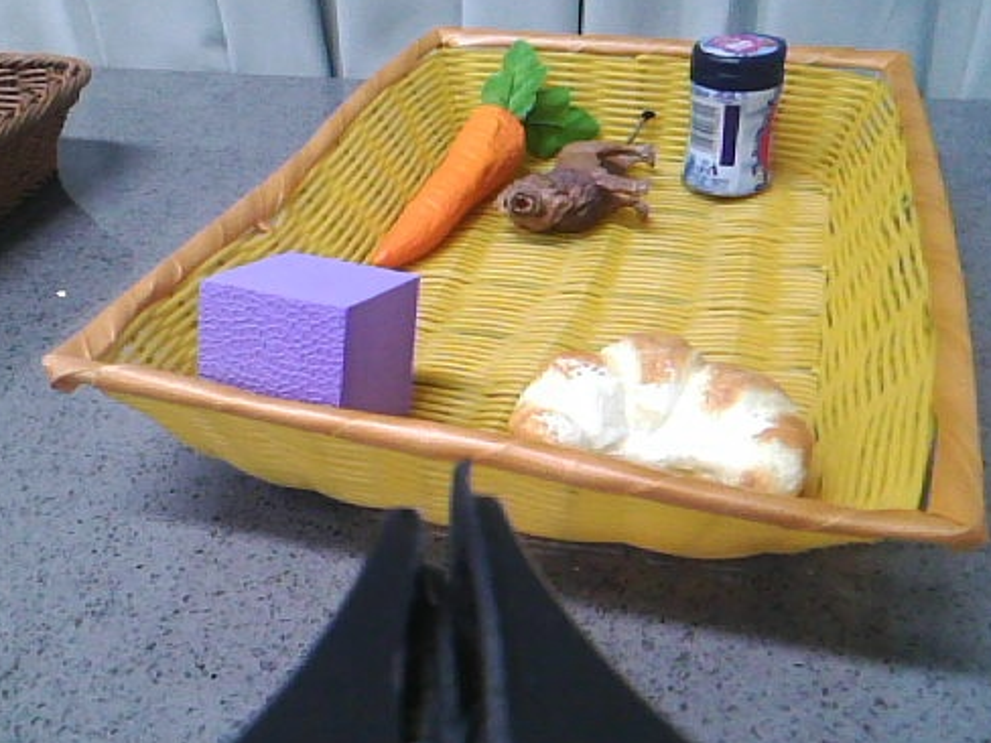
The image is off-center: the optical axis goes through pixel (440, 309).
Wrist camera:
Give me the signed offset of the toy carrot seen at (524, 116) from the camera along each of the axes x right, y forward, z up, in centimeters.
Answer:
(4.9, 57.7, 11.2)
Tell me the coordinates of the bread roll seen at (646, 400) in the camera's frame of reference, where the axes are x right, y forward, z up, in centimeters.
Answer:
(6.9, 33.3, -3.1)
quick one: x, y, z of the dark-lidded jar from the camera in centimeters? axes x right, y forward, z up.
Answer:
(15.2, 51.0, 12.4)
